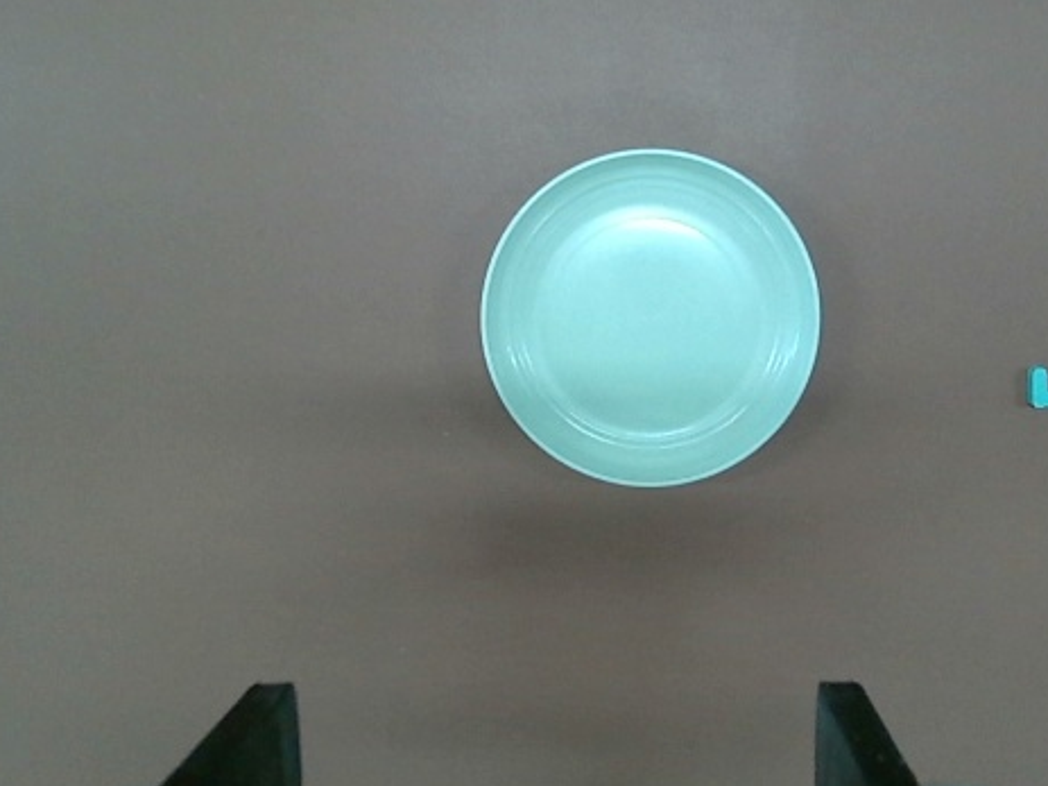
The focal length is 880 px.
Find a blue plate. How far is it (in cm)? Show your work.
Pixel: (650, 297)
Endpoints: (483, 318), (818, 318)
Size in pixels = 818 - 483 = 335 px
Real size ≈ 19.6 cm
Depth = focal length × real size / size in pixels = 880 × 19.6 / 335 = 51.5 cm
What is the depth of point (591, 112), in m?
0.52
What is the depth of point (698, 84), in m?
0.51
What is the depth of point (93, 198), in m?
0.53
